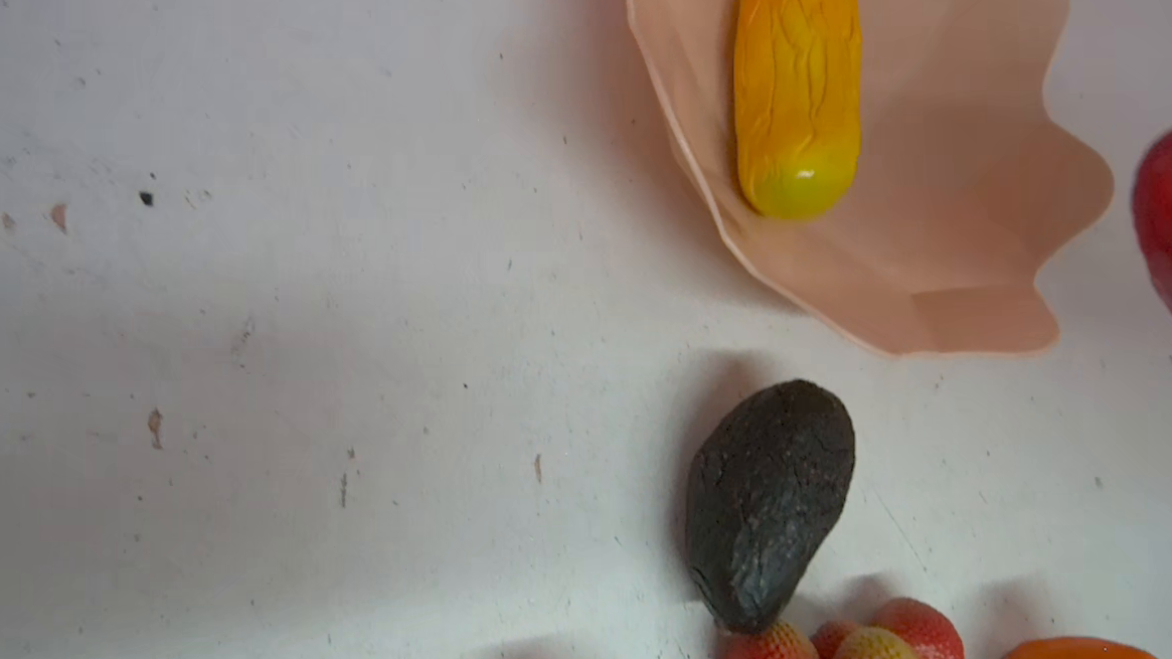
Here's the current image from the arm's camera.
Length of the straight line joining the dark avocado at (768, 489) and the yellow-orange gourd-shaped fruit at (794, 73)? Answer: 15.8 centimetres.
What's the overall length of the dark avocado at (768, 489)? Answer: 8.2 centimetres.
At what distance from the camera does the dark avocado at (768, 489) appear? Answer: 22.9 centimetres.
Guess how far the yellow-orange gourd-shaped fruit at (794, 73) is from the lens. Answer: 26.8 centimetres.
